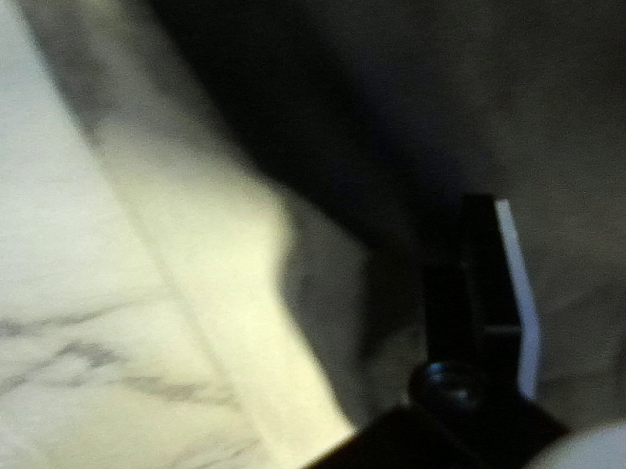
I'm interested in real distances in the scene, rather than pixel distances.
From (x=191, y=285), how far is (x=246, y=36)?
0.06m

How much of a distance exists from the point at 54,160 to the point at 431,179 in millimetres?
73

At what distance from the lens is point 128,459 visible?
0.21 meters

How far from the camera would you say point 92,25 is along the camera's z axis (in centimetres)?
15.0

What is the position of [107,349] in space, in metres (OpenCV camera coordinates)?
(-0.045, 0.025, 0.191)

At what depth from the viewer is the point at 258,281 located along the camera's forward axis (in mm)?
186

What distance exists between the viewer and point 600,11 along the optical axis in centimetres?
15.9

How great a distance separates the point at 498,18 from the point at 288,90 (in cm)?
4.2

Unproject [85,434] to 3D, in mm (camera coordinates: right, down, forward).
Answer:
(-53, 47, 203)

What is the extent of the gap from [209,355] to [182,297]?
1.8 cm

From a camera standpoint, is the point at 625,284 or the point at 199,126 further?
the point at 625,284

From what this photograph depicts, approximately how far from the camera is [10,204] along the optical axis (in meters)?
0.17

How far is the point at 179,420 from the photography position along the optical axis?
0.20 metres

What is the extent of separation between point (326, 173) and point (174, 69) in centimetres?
3.6

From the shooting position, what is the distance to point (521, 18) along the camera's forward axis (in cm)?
15.9

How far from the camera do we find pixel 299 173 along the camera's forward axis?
0.17 m

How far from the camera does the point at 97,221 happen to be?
0.17 meters

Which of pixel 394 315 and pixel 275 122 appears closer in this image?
pixel 275 122

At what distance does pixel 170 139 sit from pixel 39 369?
0.06m

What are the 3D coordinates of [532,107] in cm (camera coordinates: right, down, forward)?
(4.4, -2.6, 16.8)
